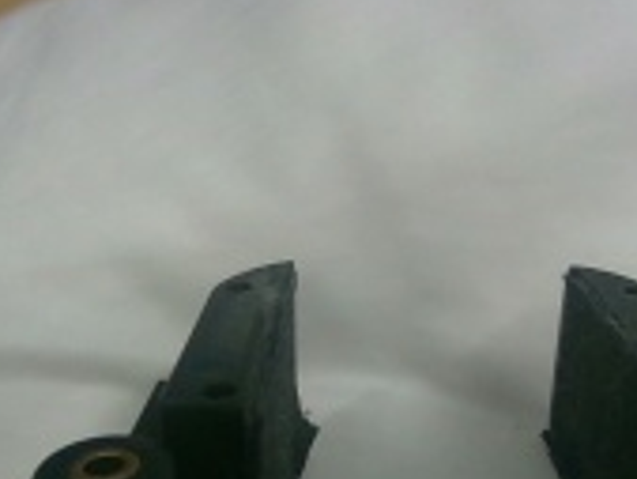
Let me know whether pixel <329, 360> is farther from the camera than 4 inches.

yes

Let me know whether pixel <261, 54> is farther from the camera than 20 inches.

no

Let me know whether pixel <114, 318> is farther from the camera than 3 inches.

yes

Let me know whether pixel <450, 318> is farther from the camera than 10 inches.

no

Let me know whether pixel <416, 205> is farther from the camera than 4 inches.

yes

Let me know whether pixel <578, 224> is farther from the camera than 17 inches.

no

